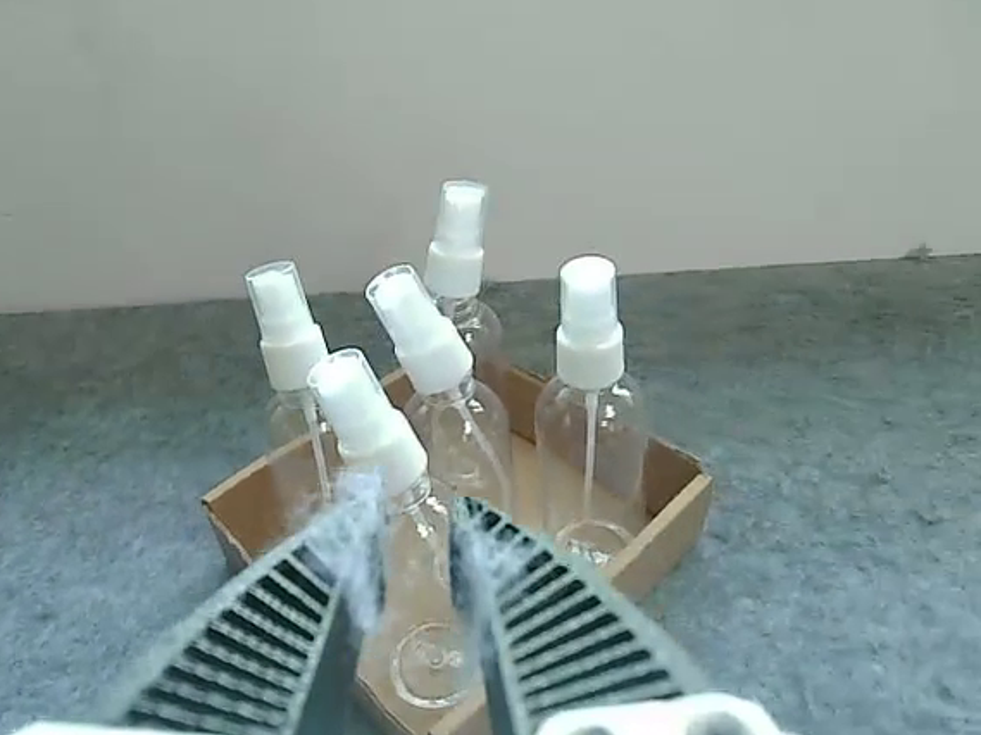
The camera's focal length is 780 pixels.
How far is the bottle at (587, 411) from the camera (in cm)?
29.4
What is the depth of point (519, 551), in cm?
10.6
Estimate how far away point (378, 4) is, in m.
0.427
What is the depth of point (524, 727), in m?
0.087
